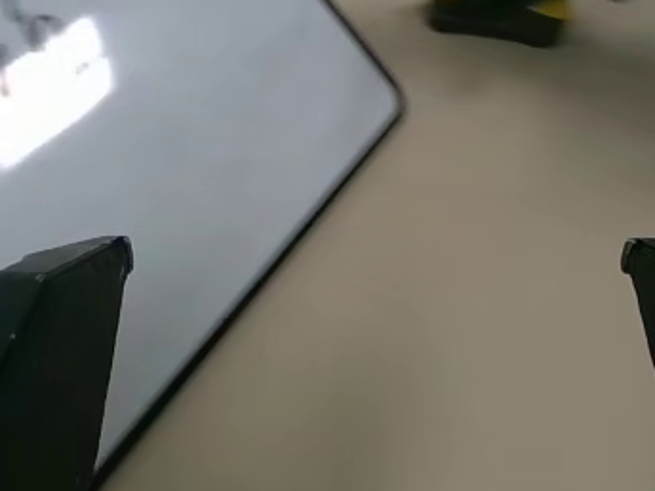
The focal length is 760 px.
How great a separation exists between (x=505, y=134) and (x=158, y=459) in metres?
0.189

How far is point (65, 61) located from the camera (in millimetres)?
222

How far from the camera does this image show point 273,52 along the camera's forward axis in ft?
0.902

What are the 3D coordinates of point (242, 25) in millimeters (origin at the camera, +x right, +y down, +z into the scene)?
(-31, -80, 269)

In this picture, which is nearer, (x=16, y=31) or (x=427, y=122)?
(x=16, y=31)

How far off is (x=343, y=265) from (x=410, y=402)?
0.056 meters

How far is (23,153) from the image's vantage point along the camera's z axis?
8.17 inches

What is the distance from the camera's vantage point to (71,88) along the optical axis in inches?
8.71

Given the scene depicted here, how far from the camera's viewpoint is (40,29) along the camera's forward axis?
220 mm

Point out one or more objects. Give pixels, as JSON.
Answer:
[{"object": "table", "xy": [471, 313]}]

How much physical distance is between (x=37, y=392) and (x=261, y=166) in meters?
0.188

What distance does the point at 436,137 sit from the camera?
309mm

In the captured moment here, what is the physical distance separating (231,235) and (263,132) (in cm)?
4.2

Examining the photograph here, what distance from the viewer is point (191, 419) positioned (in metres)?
0.222

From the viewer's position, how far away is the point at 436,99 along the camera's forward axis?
1.069 ft

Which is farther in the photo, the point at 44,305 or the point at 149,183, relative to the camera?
the point at 149,183

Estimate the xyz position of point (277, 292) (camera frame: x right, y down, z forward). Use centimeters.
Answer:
(-1.7, 1.5, 25.2)

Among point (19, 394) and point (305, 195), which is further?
point (305, 195)
